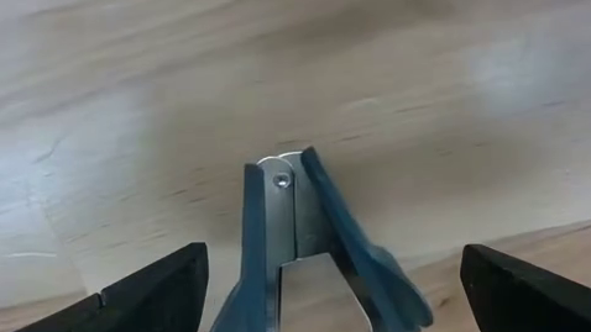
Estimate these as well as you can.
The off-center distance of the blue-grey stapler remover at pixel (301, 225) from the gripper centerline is 0.4 inches to the left.
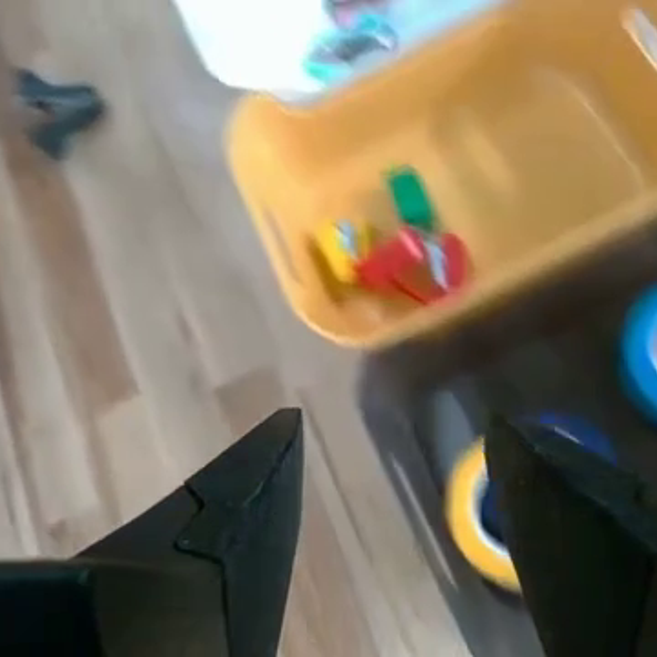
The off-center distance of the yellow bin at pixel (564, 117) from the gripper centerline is 4.4 inches to the right.
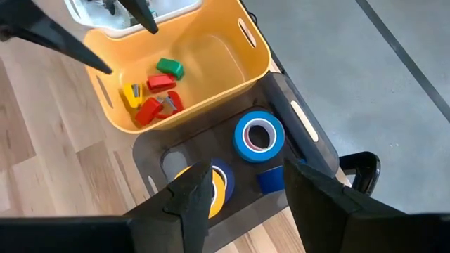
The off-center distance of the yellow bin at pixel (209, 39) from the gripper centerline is 1.6 inches to the left.
